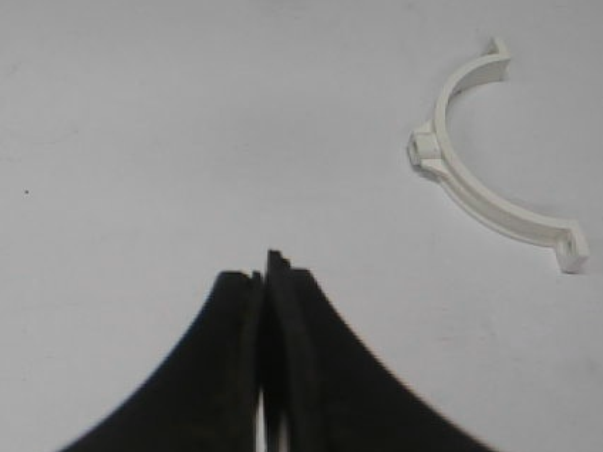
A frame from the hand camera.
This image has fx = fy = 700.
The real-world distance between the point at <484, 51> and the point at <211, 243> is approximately 22.7 centimeters.
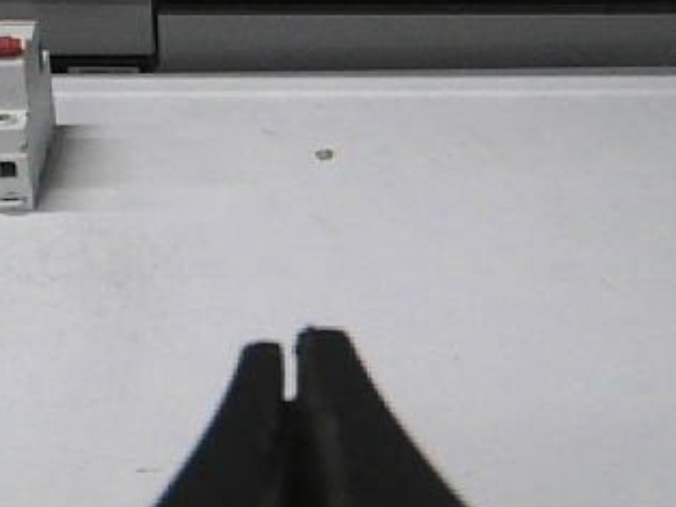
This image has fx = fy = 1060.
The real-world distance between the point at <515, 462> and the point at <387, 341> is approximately 6.8 centimeters.
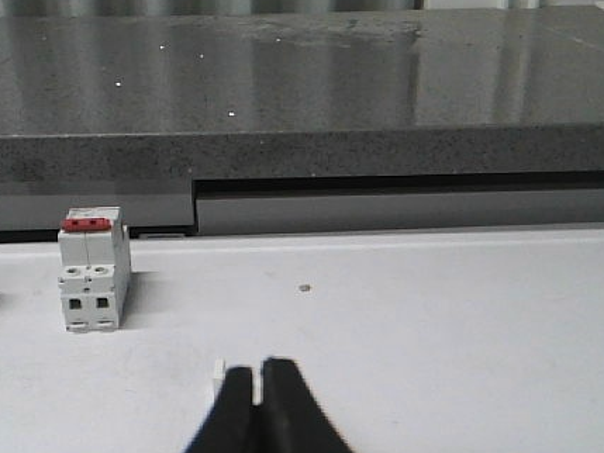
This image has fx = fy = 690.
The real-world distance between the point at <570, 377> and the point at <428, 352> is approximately 8.2 centimeters.
